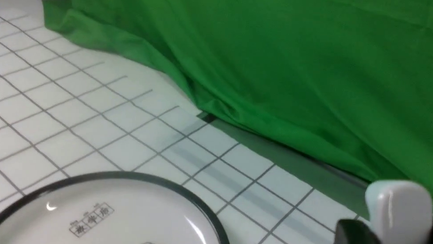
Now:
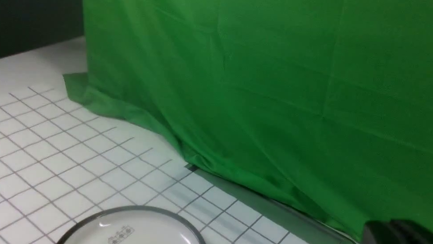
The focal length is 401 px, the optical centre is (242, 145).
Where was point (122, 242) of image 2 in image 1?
[91, 230]
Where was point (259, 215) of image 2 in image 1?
[309, 189]
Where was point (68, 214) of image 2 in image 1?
[16, 183]
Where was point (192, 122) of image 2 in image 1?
[208, 52]
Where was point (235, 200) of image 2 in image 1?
[271, 165]
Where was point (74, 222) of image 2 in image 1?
[22, 194]
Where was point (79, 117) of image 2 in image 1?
[54, 49]
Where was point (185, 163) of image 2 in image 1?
[197, 111]
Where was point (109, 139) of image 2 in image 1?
[92, 77]
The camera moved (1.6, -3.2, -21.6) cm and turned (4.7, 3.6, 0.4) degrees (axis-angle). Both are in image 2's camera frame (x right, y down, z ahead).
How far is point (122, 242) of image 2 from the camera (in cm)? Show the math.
In image 1: (91, 230)
Lens distortion: small
With the camera's turn undone = (91, 230) rotated by (-4.7, -3.6, -0.4) degrees = (59, 269)
Shift in x = 59 − 122 = -63 px
Pixels from centre = 59 − 242 = -183 px
Depth = (focal length × move right − pixels from centre × move ahead) / shift = (401 × 1.6 − (-183) × (-21.6)) / (-63) = (641.6 − 3952.8) / (-63) = -3311.2 / (-63) = 52.6 cm
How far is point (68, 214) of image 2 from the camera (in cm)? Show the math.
In image 1: (16, 183)
Lens distortion: small
With the camera's turn undone = (16, 183) rotated by (-4.7, -3.6, -0.4) degrees = (-21, 220)
Shift in x = -21 − 68 = -89 px
Pixels from centre = -21 − 242 = -263 px
Depth = (focal length × move right − pixels from centre × move ahead) / shift = (401 × 1.6 − (-263) × (-21.6)) / (-89) = (641.6 − 5680.8) / (-89) = -5039.2 / (-89) = 56.6 cm
